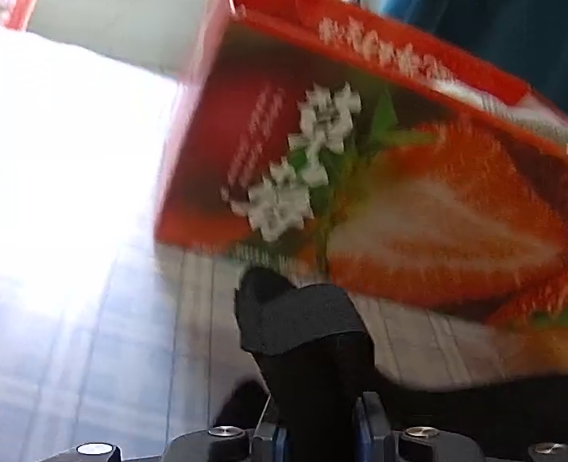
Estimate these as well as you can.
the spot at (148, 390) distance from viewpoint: 22.8 centimetres.
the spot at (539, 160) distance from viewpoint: 30.4 centimetres.
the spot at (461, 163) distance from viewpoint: 30.1 centimetres.
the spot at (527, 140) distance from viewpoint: 29.7 centimetres.
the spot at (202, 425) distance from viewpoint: 22.4 centimetres.
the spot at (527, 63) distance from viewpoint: 58.8 centimetres.
